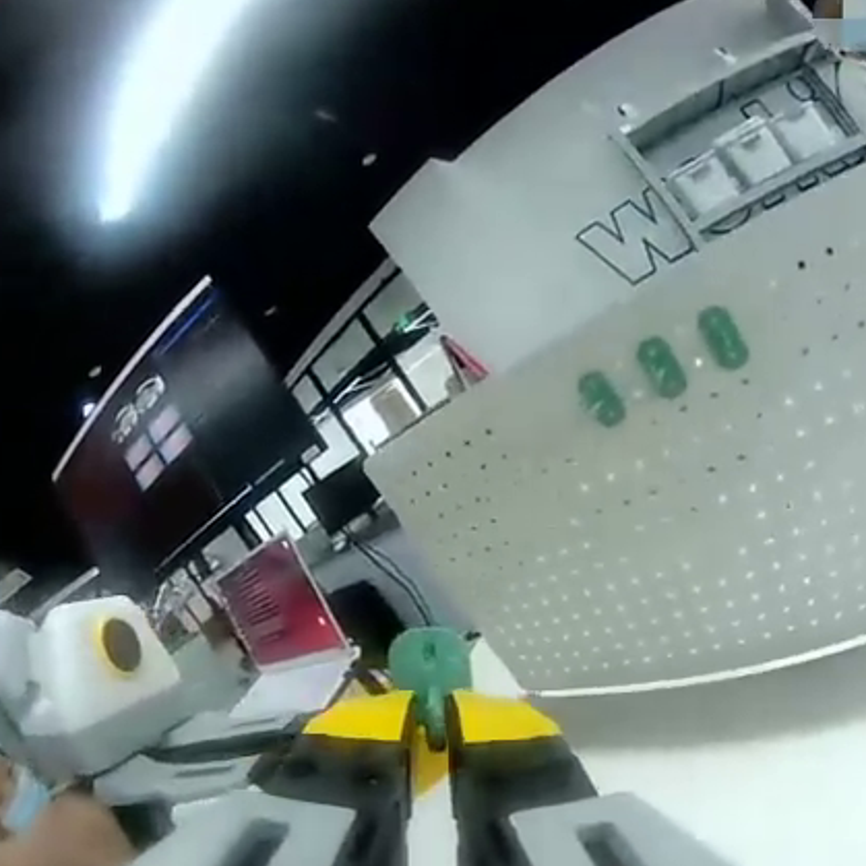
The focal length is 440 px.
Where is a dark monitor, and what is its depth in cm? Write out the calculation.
Position in the image: (346, 495)
Opposite edges: (330, 473), (356, 515)
Size in pixels = sqrt((356 - 330)**2 + (515 - 473)**2) = 49 px
Real size ~ 33.8 cm
Depth = focal length * real size / size in pixels = 440 * 33.8 / 49 = 303.5 cm
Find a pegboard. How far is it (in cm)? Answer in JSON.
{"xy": [552, 532], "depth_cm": 38.3}
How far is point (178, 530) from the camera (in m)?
0.68
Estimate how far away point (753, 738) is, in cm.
25.5
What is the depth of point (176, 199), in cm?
159.9
